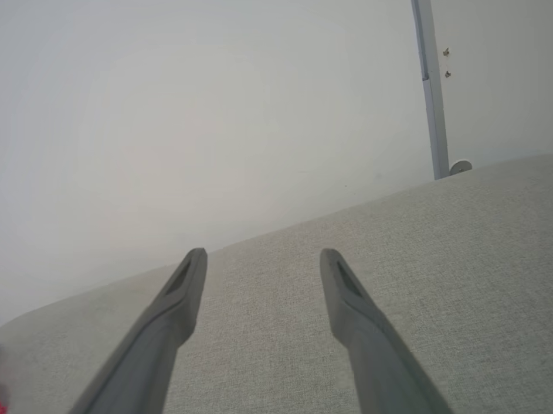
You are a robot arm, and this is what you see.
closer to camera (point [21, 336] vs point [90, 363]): Point [90, 363]
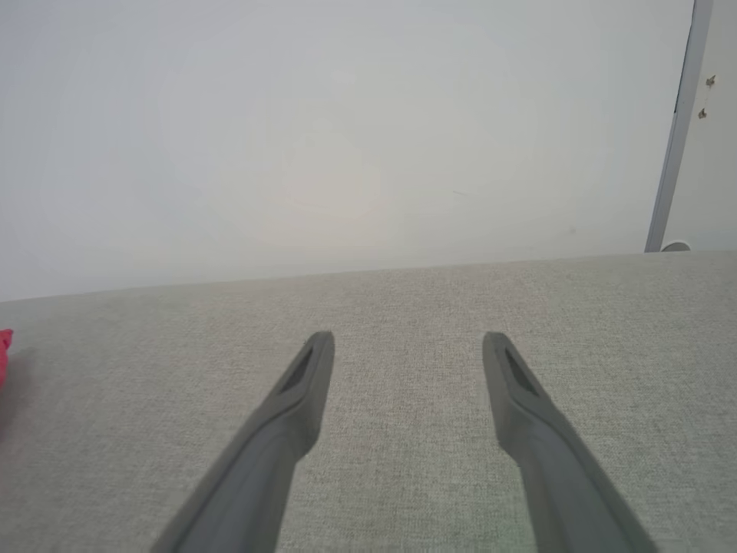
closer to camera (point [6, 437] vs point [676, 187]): Point [6, 437]
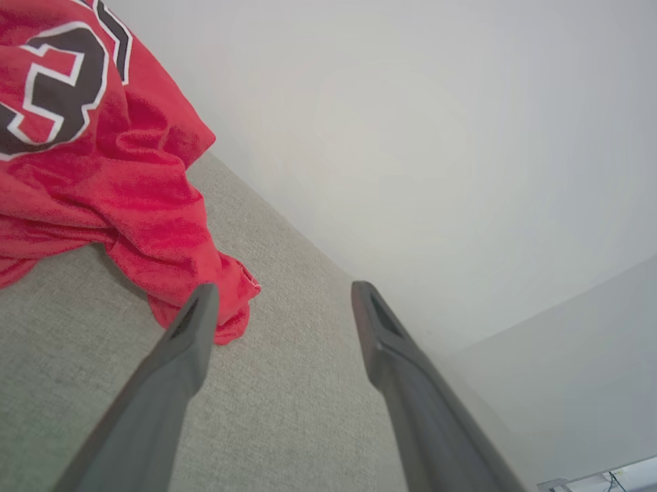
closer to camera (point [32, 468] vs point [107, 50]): Point [32, 468]
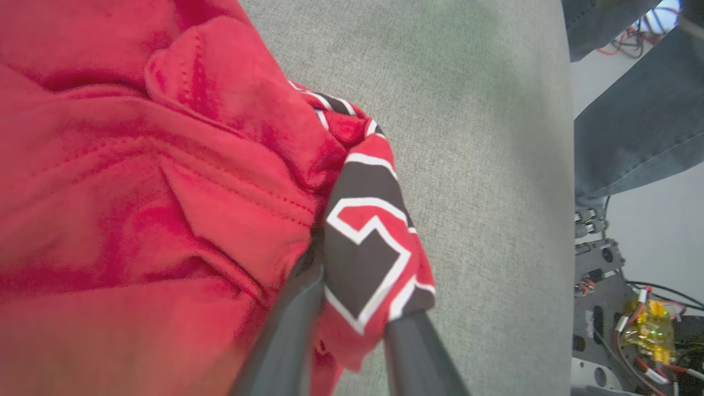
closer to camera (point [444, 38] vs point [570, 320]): Point [570, 320]
